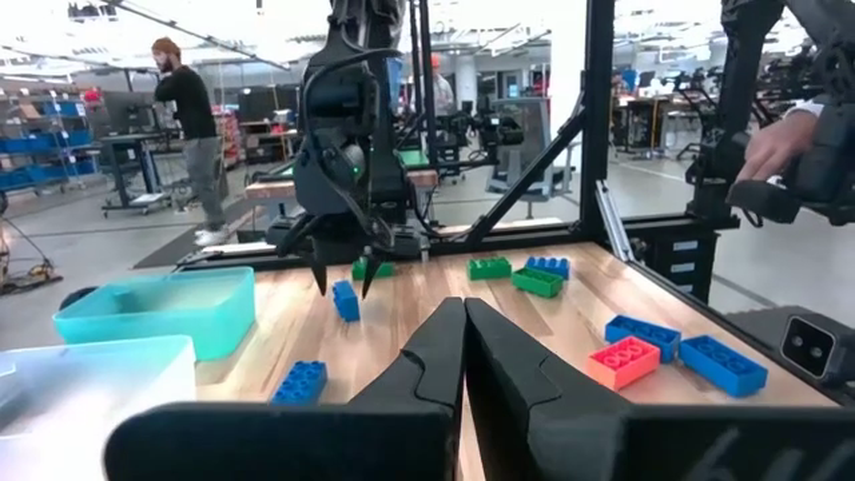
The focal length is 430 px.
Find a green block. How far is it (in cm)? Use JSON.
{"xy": [539, 282], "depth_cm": 57.3}
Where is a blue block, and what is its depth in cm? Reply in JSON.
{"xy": [728, 369], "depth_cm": 36.6}
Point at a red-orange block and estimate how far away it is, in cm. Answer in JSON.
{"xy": [624, 361], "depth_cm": 38.7}
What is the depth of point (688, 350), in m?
0.397
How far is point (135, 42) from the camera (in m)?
4.481
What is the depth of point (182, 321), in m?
0.451
